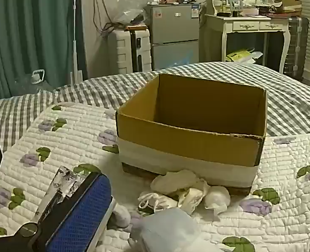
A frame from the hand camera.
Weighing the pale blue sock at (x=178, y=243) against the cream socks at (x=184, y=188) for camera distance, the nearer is the pale blue sock.
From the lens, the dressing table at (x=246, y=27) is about 200.7 cm away.
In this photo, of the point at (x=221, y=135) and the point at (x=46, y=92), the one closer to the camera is the point at (x=221, y=135).
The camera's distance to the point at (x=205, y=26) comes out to 220.4 cm.
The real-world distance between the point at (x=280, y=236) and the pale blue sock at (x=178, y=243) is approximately 14.0 cm.
